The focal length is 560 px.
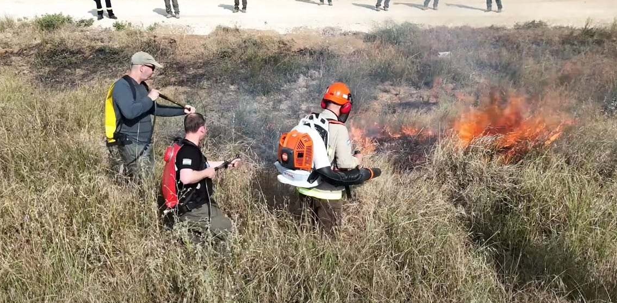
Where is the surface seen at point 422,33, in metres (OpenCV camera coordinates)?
(2.55, -2.63, 12.42)

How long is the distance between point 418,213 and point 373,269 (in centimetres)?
88

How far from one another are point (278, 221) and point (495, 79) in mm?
6202

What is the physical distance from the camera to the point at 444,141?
5993mm

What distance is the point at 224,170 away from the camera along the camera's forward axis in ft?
18.1

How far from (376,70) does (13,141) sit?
5.99m

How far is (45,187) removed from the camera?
16.0 feet

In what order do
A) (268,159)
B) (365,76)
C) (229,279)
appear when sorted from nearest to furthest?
(229,279) → (268,159) → (365,76)

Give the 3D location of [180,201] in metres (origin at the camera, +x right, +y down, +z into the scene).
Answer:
(-0.89, 0.35, 3.98)

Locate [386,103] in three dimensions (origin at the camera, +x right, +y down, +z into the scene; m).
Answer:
(1.22, -0.74, 8.66)

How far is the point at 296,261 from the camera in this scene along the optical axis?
3.79 metres

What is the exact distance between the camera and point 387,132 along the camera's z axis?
7.19m

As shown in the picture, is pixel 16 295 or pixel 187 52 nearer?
pixel 16 295

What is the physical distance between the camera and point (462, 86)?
9.18m

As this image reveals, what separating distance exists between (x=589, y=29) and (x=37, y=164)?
11458 mm

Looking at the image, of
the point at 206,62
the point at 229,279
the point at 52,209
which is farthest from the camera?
the point at 206,62

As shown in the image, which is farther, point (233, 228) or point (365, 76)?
point (365, 76)

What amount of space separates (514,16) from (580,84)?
6422 mm

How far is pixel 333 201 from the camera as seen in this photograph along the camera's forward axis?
13.6 feet

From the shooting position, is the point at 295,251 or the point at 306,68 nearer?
the point at 295,251

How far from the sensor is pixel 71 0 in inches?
693

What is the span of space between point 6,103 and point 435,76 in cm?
651

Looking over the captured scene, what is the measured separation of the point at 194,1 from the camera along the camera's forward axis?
676 inches
